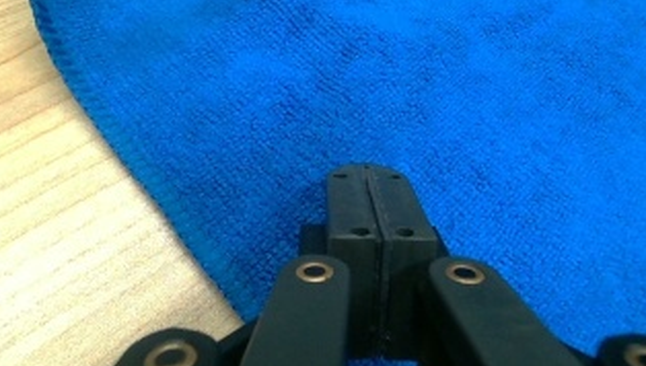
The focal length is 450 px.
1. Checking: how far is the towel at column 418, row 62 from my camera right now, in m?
It's about 0.16 m away.
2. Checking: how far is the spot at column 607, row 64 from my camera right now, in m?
It's about 0.19 m away.
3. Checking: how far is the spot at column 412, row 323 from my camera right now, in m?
It's about 0.08 m away.
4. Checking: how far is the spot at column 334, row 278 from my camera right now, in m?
It's about 0.07 m away.
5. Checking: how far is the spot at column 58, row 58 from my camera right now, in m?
It's about 0.11 m away.
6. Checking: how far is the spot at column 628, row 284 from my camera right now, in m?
It's about 0.14 m away.
